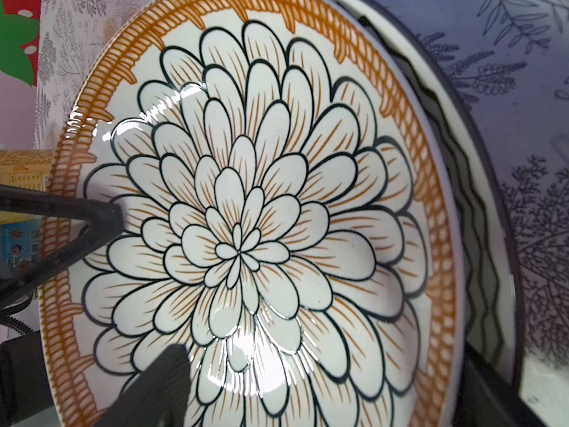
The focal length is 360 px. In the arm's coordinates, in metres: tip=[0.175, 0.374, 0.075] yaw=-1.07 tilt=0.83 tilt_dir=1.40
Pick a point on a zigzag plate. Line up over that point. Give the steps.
Zigzag plate: pixel (479, 205)
Going straight down, the gripper lands at: (380, 322)
Gap right in the image: about 0.036 m
Gap up in the image: about 0.041 m
Image right, in the arm's axes = (cos(yaw), sin(yaw)) = (cos(-1.07), sin(-1.07)) = (0.480, -0.877)
Image up, in the arm's axes = (-sin(yaw), cos(yaw)) = (0.877, 0.480)
Move = gap right * image right + gap up * image up = 0.036 * (0.480, -0.877) + 0.041 * (0.877, 0.480) = (0.053, -0.012) m
Target = tip + move = (0.175, 0.374) + (0.053, -0.012) = (0.228, 0.362) m
Length of the move = sqrt(0.053^2 + (-0.012)^2) = 0.054 m
Lined up already (within 0.02 m)? 0.054 >= 0.02, so no
